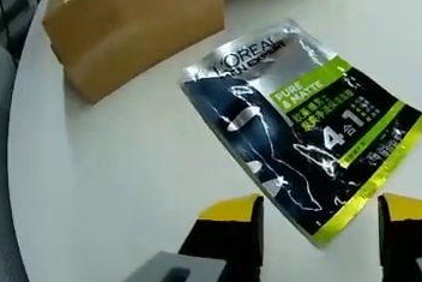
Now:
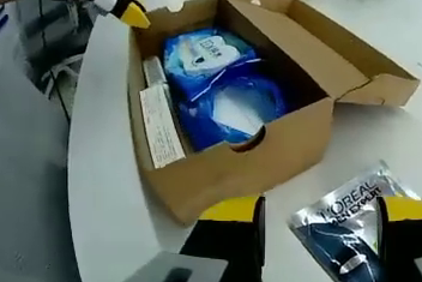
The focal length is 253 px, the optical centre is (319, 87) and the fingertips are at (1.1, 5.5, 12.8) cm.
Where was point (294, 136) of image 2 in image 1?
out of view
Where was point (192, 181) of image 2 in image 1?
[81, 29]
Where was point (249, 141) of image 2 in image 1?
out of view
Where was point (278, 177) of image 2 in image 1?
[173, 37]
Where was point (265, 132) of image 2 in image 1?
out of view
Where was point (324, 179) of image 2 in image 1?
[222, 40]
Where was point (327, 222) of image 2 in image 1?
[220, 76]
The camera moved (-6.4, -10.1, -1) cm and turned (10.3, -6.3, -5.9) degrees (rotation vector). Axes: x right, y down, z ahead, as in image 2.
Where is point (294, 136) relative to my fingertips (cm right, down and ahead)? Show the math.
Match in image 1: out of view, so can't triangulate
Estimated depth ≈ 19.6 cm
Right of the camera = (x − centre x) × depth / focal length = (294 − 319) × 19.6 / 253 = -1.9 cm
Down from the camera = (y − centre y) × depth / focal length = (136 − 87) × 19.6 / 253 = 3.8 cm
From the fingertips = (right, down, depth) − fingertips = (-1.9, 3.8, 19.6) − (1.1, 5.5, 12.8) = (-3.0, -1.7, 6.8) cm
Between the fingers? no
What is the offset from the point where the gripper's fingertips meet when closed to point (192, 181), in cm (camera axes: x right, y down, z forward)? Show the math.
Match in image 1: (81, 29)
Lens distortion: too large to triangulate
Estimated depth ≈ 15.0 cm
Right of the camera ≈ -8.8 cm
Down from the camera ≈ 6.5 cm
From the fingertips = (right, down, depth) − fingertips = (-8.8, 6.5, 15.0) − (1.1, 5.5, 12.8) = (-9.9, 1.0, 2.2) cm
Between the fingers? no
